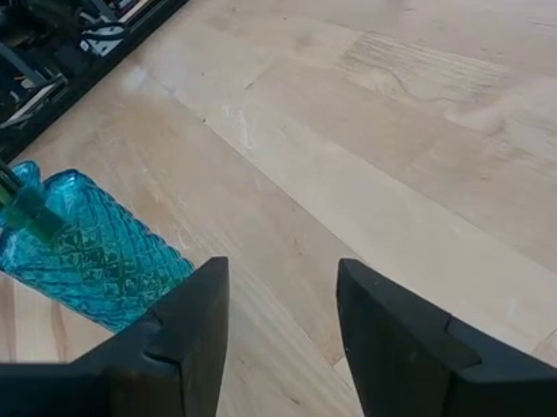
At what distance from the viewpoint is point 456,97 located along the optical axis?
0.869ft

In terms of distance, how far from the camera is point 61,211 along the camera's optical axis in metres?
0.181

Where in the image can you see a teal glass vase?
(88,262)

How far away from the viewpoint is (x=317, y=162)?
29.0cm

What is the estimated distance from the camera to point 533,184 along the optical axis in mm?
211

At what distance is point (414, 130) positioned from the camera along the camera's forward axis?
0.266 metres

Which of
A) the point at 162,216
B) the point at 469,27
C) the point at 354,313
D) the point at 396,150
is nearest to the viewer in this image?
the point at 354,313

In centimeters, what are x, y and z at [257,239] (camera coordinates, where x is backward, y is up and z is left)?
(-27.5, -1.9, 1.4)

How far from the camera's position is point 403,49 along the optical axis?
31.4cm

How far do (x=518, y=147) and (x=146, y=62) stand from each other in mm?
466

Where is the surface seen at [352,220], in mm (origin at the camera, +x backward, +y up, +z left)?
(-249, -7, -41)

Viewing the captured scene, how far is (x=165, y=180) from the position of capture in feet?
1.199

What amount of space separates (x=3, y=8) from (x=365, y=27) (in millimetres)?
457

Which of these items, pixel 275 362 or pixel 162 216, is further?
pixel 162 216

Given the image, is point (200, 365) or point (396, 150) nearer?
point (200, 365)

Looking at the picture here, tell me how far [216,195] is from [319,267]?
0.113m

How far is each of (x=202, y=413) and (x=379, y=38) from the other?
322 millimetres

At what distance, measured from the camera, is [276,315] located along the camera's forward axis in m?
0.236
